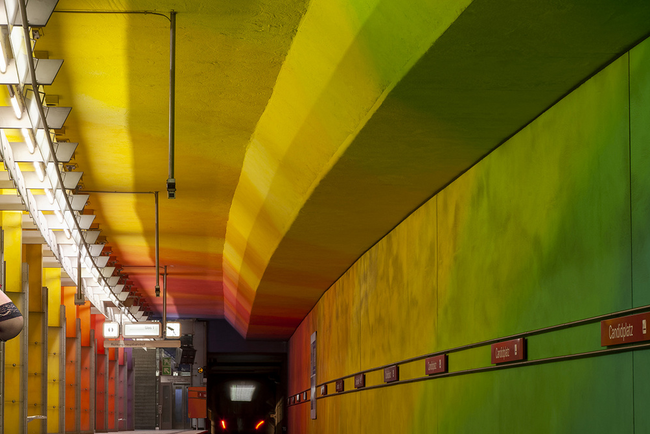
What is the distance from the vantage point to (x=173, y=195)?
12514 mm

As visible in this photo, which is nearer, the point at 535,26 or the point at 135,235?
the point at 535,26

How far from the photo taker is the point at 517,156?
885 centimetres

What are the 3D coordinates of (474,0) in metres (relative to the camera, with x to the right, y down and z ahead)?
(0.85, -1.22, 6.00)

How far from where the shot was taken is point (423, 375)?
472 inches

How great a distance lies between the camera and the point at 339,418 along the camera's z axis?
63.4 ft

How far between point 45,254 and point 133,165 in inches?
333

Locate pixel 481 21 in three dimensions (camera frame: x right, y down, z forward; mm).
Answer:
(927, -1162, 6303)

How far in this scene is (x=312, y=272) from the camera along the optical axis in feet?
61.4

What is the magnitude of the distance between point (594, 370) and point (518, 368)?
1592 millimetres

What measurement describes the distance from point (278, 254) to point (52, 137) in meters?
4.10

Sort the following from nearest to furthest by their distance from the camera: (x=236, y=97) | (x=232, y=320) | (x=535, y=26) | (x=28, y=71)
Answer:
(x=535, y=26)
(x=28, y=71)
(x=236, y=97)
(x=232, y=320)

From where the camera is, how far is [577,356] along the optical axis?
23.6ft

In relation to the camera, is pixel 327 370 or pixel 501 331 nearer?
pixel 501 331

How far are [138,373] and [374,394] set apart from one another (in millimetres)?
46542

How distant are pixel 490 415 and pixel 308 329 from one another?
16960mm

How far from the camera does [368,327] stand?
16.1m

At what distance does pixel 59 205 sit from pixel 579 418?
460 inches

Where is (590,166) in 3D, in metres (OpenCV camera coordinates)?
(1.80, -0.34, 7.18)

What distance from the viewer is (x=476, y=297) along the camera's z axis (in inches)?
388

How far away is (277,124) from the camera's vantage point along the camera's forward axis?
1255 centimetres

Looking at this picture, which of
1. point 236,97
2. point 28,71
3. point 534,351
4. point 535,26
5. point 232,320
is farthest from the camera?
point 232,320

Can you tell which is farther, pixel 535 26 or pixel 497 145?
pixel 497 145
